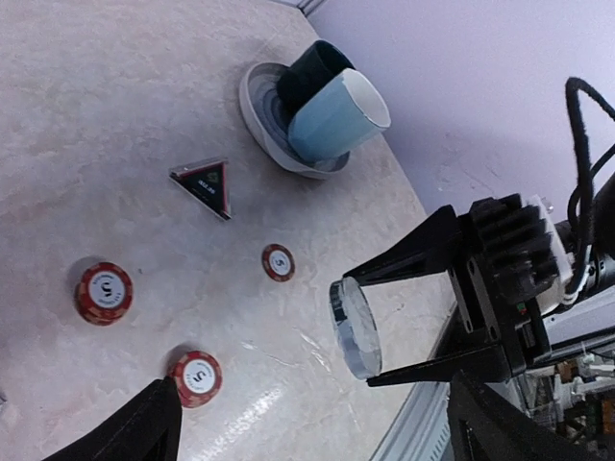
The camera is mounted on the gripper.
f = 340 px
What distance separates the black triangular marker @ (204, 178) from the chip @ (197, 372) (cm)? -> 17.7 centimetres
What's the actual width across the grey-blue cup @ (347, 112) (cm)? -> 7.7 centimetres
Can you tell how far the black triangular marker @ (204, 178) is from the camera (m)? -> 0.312 metres
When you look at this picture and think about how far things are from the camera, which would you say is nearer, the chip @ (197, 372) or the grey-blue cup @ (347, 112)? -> the chip
